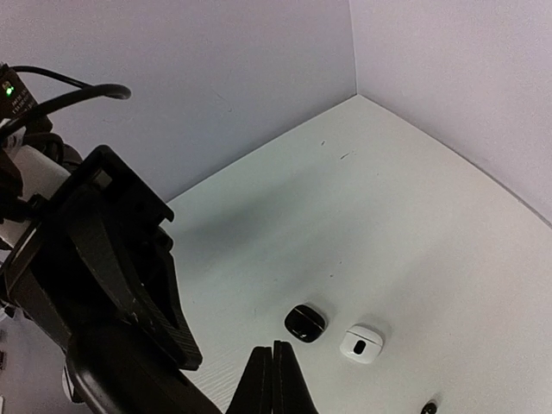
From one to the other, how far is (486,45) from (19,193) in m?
0.58

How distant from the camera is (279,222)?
1.700 feet

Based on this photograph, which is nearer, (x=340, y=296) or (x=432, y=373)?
(x=432, y=373)

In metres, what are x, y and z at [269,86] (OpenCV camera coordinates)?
(-0.001, -0.255, 0.591)

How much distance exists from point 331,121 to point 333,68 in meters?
0.13

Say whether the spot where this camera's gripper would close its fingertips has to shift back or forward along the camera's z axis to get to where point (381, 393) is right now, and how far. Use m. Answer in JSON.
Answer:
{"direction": "forward", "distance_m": 0.220}

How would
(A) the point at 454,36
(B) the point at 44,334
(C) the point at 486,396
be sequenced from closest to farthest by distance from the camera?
(C) the point at 486,396 < (A) the point at 454,36 < (B) the point at 44,334

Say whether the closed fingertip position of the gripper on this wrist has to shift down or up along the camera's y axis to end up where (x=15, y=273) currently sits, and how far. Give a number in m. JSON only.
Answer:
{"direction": "up", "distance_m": 0.021}

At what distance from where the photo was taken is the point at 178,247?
0.54 m

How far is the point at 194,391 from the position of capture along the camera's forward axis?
8.0 centimetres

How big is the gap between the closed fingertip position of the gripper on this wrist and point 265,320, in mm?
342

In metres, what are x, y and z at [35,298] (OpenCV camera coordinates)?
(-0.099, 0.038, 0.094)

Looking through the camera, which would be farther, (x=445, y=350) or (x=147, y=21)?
(x=147, y=21)

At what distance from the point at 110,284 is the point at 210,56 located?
0.50 m

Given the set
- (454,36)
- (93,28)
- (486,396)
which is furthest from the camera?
(454,36)

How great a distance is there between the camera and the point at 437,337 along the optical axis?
1.109 feet

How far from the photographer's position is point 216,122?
1.912 ft

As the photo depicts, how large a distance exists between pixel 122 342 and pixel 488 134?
0.61 meters

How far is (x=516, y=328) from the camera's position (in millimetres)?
304

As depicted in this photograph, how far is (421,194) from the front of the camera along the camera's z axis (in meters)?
0.49

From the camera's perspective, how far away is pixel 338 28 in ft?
1.90

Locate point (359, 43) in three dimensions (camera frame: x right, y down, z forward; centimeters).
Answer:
(21.2, -38.9, 60.9)

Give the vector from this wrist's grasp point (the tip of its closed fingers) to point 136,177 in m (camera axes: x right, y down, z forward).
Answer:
(-0.068, -0.068, 0.049)

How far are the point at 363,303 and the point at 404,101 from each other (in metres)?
0.46

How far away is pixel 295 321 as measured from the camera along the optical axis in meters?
0.39

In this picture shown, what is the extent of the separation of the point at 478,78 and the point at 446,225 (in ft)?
0.88

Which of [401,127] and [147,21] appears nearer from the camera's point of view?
[147,21]
